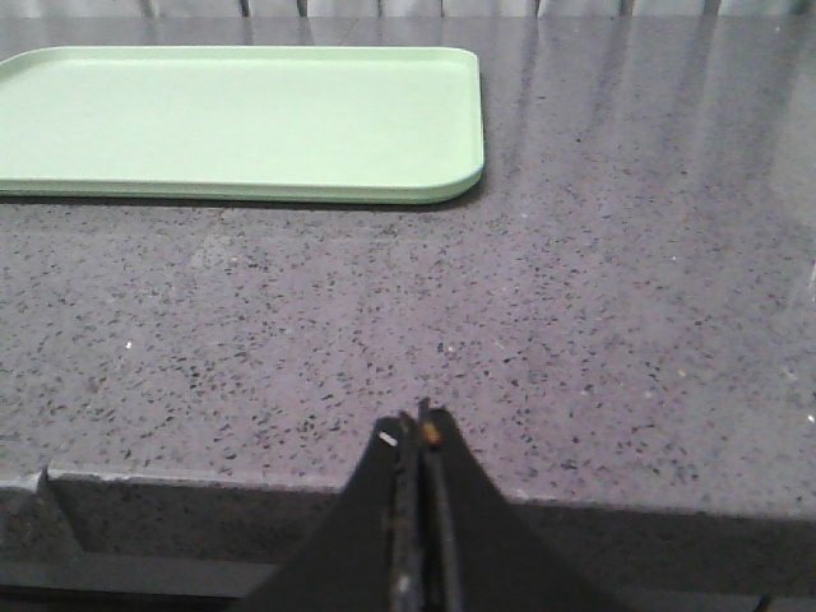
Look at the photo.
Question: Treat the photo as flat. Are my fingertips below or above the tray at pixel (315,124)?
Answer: Below.

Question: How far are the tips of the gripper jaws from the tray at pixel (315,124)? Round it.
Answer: 33 cm.

